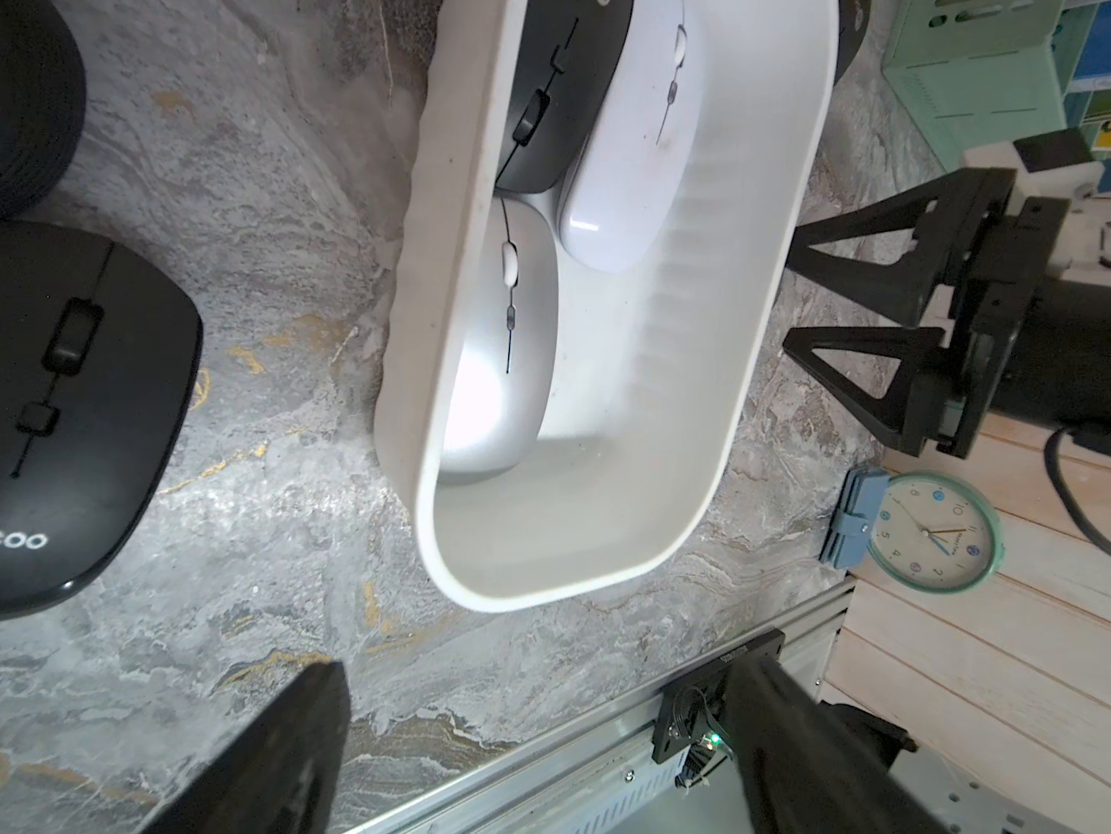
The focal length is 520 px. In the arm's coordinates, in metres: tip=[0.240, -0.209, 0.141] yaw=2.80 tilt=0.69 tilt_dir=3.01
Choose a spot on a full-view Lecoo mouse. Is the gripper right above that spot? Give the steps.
Full-view Lecoo mouse: at (4, 425)
Where the gripper would land: (320, 436)
Error right in the picture ≈ -0.072 m
Error up in the picture ≈ 0.033 m
Picture right, in the arm's axes = (cos(yaw), sin(yaw)) = (cos(2.80), sin(2.80)) = (-0.942, 0.335)
Picture up, in the arm's axes = (-sin(yaw), cos(yaw)) = (-0.335, -0.942)
Move = error right × picture right + error up × picture up = -0.072 × (-0.942, 0.335) + 0.033 × (-0.335, -0.942) = (0.057, -0.055) m
Target = tip + move = (0.240, -0.209) + (0.057, -0.055) = (0.297, -0.264) m
Length of the move = √(0.057² + (-0.055)²) = 0.079 m
Lined up (within 0.02 m)? 0.079 ≥ 0.02, so no
